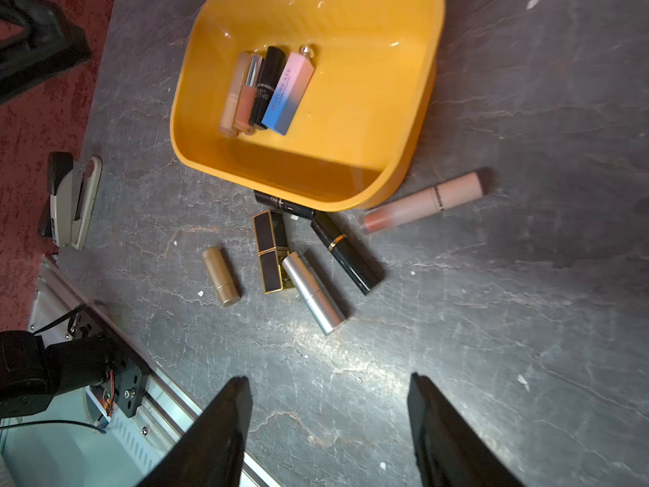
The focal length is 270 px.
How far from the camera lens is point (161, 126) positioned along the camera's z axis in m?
0.40

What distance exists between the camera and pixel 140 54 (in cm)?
43.7

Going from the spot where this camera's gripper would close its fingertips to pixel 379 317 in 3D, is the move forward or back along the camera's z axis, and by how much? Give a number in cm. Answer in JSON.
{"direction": "forward", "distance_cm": 13.8}

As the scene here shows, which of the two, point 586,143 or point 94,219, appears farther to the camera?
point 94,219

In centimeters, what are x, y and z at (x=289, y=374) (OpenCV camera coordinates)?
(-3.5, 12.0, 27.3)

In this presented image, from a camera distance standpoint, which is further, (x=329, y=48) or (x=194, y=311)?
(x=194, y=311)

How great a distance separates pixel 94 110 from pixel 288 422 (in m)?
0.60

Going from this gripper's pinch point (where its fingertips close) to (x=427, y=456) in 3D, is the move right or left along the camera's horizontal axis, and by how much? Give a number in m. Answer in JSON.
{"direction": "right", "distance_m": 0.031}

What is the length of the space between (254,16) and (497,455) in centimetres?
40.5

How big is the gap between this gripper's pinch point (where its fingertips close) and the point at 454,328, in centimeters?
14.8

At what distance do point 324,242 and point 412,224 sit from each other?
0.249 feet

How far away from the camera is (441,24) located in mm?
159

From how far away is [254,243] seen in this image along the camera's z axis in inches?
11.92

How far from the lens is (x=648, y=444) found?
15.8cm

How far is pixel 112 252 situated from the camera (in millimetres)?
441

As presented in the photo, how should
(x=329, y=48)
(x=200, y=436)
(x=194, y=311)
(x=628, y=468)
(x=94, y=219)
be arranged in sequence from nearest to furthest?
(x=200, y=436) → (x=628, y=468) → (x=329, y=48) → (x=194, y=311) → (x=94, y=219)

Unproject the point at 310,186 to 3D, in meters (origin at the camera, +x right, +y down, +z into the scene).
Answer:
(-0.014, -0.052, 0.267)

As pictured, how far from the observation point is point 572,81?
0.18m

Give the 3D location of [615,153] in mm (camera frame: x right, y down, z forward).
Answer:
(184, -53, 170)

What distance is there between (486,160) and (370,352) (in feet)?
0.56

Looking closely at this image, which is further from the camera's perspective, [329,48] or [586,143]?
[329,48]

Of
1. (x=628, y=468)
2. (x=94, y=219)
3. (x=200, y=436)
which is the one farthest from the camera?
(x=94, y=219)

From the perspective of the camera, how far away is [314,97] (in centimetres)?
27.2

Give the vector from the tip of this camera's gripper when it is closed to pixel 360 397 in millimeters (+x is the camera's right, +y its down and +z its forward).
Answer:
(30, 75, 142)

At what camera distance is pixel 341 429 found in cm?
24.4

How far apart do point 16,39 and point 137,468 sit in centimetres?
45.8

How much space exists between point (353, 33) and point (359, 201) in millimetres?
167
